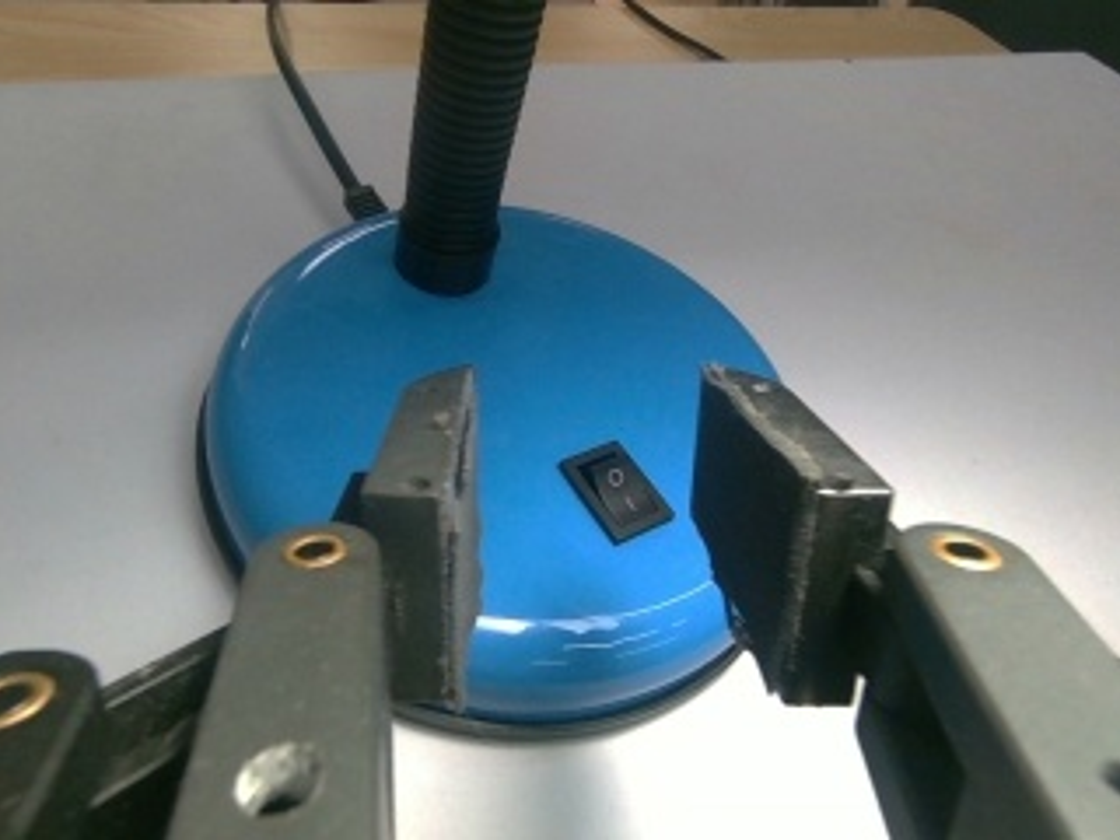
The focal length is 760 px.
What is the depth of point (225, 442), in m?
0.150
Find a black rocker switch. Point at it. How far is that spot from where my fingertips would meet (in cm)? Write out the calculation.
Where the fingertips would meet: at (579, 433), depth ≈ 11.2 cm
Black rocker switch: at (617, 491), depth ≈ 15.3 cm
Ahead = object depth - fingertip depth = 15.3 - 11.2 = 4.1 cm
Right of the fingertips ≈ 1.2 cm
Down from the fingertips ≈ 1.2 cm
Total distance = sqrt(ahead^2 + right^2 + down^2) = sqrt(4.1^2 + 1.2^2 + 1.2^2) = 4.4 cm
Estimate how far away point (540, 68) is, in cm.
31.5
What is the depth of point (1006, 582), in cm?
6.5
